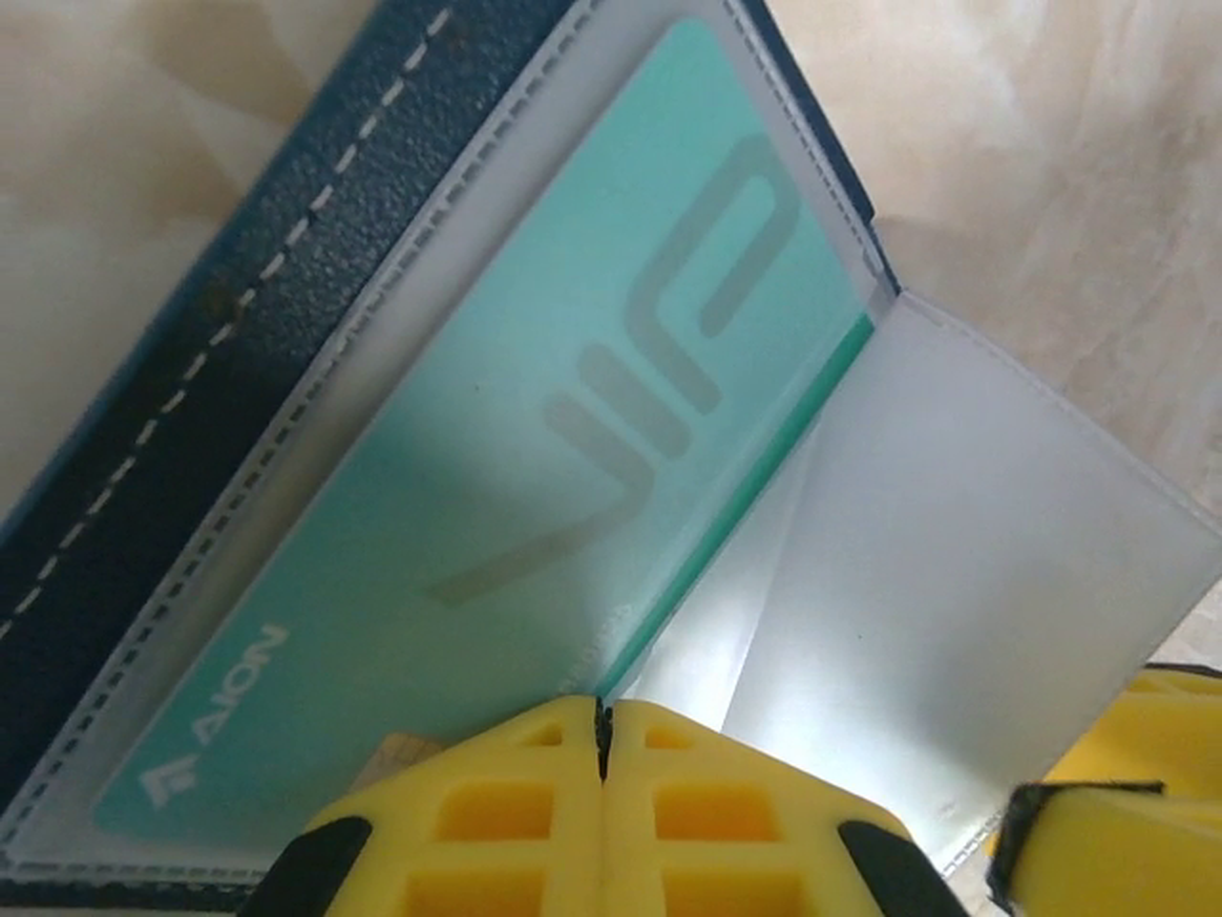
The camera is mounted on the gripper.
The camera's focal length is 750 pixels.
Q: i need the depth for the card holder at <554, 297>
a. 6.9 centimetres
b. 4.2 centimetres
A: a
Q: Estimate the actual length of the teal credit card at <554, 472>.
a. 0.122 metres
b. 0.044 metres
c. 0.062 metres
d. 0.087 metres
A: d
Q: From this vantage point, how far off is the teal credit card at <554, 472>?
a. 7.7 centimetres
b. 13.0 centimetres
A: a
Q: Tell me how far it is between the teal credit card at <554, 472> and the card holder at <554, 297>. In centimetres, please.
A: 1.8 centimetres
